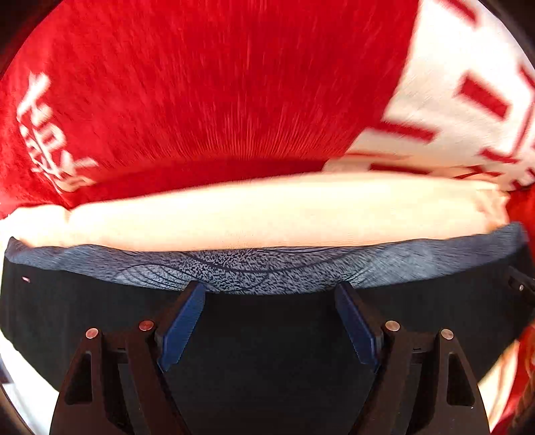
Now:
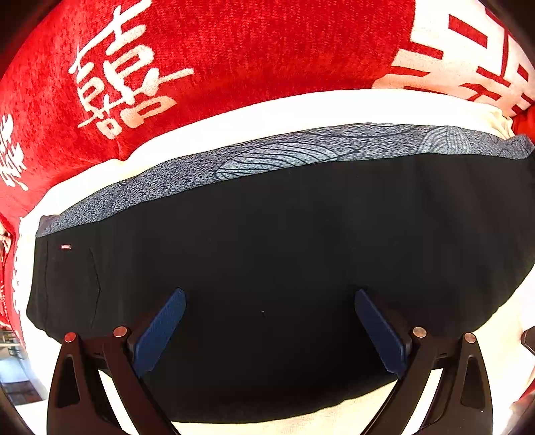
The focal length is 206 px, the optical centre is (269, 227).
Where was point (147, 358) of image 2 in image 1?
on the gripper
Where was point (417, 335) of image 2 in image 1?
on the gripper
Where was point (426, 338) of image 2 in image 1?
on the gripper
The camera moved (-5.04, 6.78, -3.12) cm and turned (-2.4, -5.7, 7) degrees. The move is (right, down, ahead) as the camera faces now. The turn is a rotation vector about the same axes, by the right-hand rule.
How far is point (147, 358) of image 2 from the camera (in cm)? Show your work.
Match in image 1: it moves with the camera, so can't triangulate
Estimated depth ~ 6.4 cm
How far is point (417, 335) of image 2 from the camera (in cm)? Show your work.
Match in image 1: it moves with the camera, so can't triangulate
Estimated depth ~ 6.0 cm
